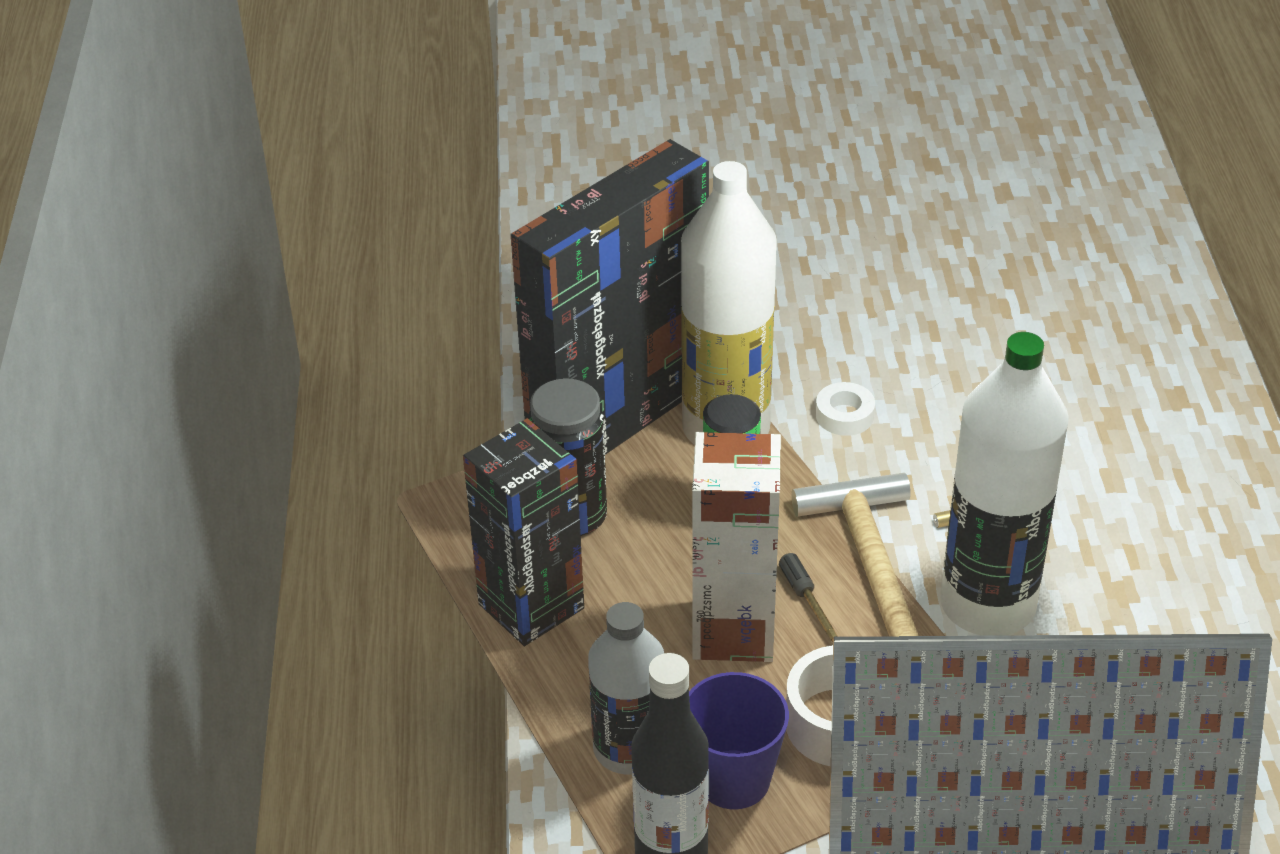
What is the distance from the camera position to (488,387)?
3.059 metres

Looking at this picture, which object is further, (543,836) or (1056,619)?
(1056,619)

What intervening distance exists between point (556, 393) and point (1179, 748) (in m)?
0.630

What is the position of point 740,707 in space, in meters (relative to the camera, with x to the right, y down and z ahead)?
(0.084, 0.236, 1.744)

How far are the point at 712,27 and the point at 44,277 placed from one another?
3.942 feet

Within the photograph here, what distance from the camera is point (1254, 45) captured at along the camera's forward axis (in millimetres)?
3684

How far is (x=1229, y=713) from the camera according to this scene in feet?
5.315

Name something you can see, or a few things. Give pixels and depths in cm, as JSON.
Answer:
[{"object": "bottle", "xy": [727, 300], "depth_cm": 190.9}]

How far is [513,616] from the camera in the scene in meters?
1.852

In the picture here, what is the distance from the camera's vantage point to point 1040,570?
183.7 cm

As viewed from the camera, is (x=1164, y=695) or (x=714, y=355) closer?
(x=1164, y=695)

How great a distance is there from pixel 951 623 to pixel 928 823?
267 mm

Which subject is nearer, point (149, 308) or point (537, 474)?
point (537, 474)

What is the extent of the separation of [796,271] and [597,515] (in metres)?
0.445

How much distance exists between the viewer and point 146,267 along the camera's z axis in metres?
2.010

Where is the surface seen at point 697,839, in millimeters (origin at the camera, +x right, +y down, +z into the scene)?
(46, 329, 1656)

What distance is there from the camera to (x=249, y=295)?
264.4 centimetres

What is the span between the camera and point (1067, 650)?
5.254 feet
